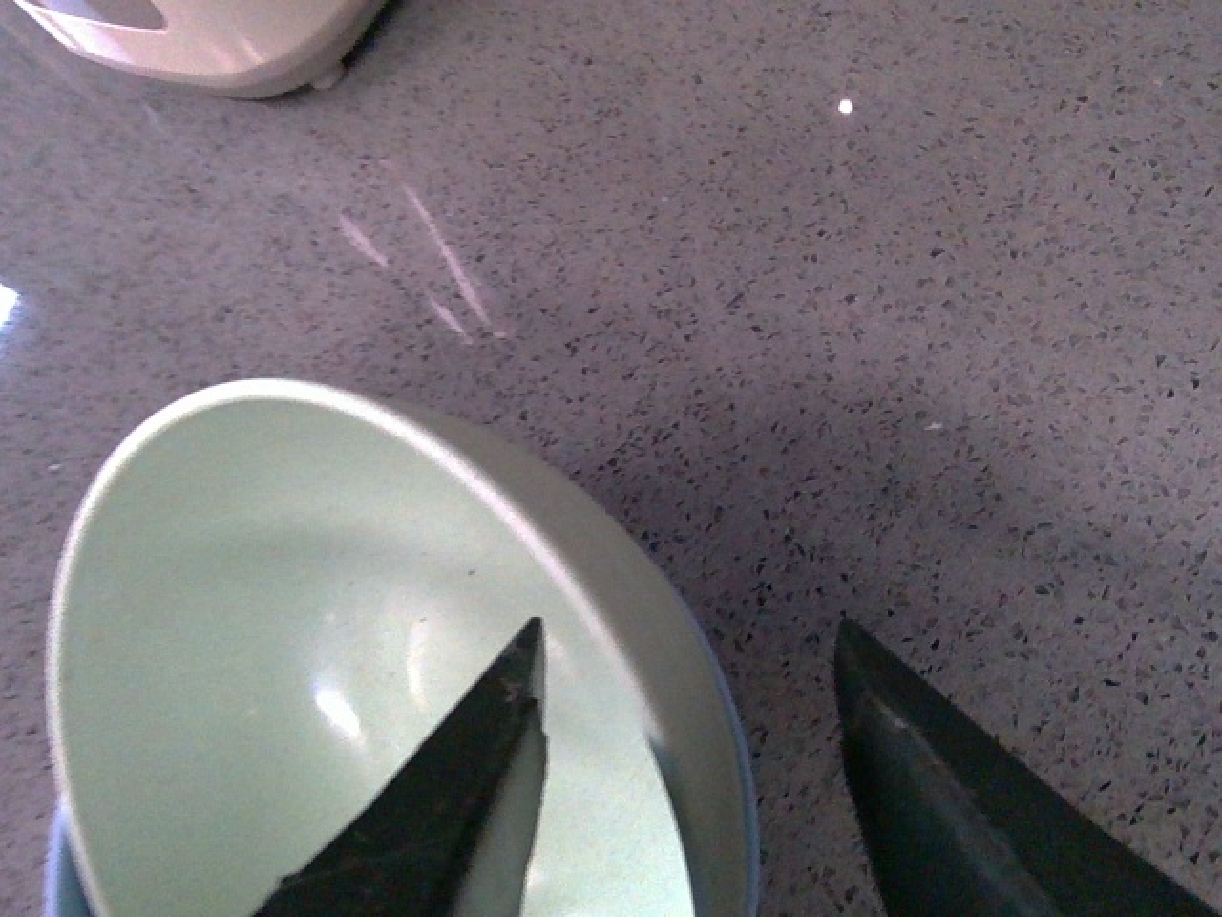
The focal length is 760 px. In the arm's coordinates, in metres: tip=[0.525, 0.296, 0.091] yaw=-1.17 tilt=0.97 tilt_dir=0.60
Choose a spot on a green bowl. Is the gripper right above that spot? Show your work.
Green bowl: pixel (298, 562)
Where the gripper would land: (747, 711)
Offset right in the picture ≈ -0.089 m
Offset up in the picture ≈ 0.027 m
Picture right, in the arm's axes = (cos(yaw), sin(yaw)) = (cos(-1.17), sin(-1.17)) = (0.390, -0.921)
Picture up, in the arm's axes = (-sin(yaw), cos(yaw)) = (0.921, 0.390)
Move = offset right * picture right + offset up * picture up = -0.089 * (0.390, -0.921) + 0.027 * (0.921, 0.390) = (-0.010, 0.092) m
Target = tip + move = (0.525, 0.296) + (-0.010, 0.092) = (0.515, 0.388) m
Distance to move = sqrt((-0.010)^2 + 0.092^2) = 0.093 m
Lined up (within 0.02 m)? 0.093 >= 0.02, so no
